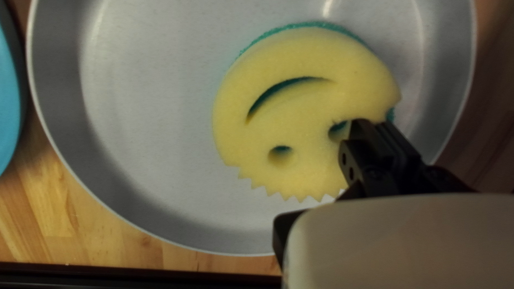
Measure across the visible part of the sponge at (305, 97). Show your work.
Physical size ≈ 9.5 cm
Edge pixels: (251, 186), (345, 35)
Apparent size = sqrt((345 - 251)^2 + (186 - 35)^2) = 178 px
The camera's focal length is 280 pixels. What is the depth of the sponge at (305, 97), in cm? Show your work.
Distance = focal length * physical size / apparent size = 280 * 9.5 / 178 = 14.9 cm
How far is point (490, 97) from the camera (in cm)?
19.4
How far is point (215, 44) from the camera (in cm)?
16.9
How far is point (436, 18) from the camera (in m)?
0.16
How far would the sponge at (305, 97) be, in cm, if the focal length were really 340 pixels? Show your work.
Distance = focal length * physical size / apparent size = 340 * 9.5 / 178 = 18.1 cm
